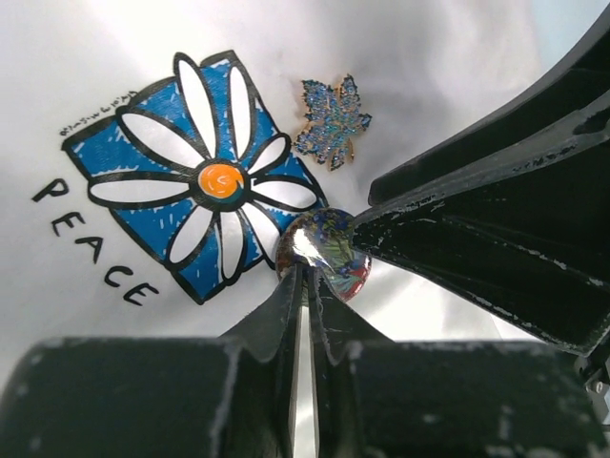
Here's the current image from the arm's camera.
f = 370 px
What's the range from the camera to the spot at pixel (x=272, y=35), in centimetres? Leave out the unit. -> 14.1
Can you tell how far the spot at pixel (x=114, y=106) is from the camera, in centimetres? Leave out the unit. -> 11.7
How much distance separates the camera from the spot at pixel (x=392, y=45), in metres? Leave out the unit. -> 0.169
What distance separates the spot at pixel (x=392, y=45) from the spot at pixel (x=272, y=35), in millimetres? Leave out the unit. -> 60
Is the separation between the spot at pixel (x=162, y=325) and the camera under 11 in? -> yes
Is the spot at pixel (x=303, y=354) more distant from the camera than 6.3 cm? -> yes
